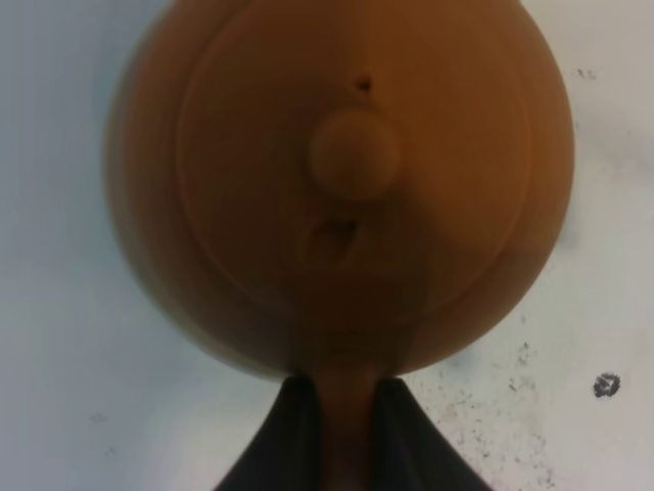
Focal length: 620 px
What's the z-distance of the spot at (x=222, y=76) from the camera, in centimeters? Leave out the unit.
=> 10.6
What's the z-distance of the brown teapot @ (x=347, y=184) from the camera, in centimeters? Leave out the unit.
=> 10.3
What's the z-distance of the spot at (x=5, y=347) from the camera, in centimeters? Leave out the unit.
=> 17.0
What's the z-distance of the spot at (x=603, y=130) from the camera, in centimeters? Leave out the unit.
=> 17.5
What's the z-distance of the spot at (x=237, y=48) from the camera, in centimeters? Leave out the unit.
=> 10.6
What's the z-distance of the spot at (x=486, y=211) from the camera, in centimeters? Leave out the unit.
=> 10.9
